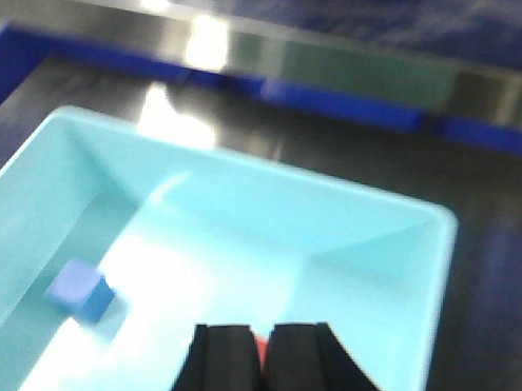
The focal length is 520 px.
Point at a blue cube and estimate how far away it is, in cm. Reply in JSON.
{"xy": [81, 294], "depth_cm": 38.9}
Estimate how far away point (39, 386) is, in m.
0.385
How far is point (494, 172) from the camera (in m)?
0.504
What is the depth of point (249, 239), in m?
0.455
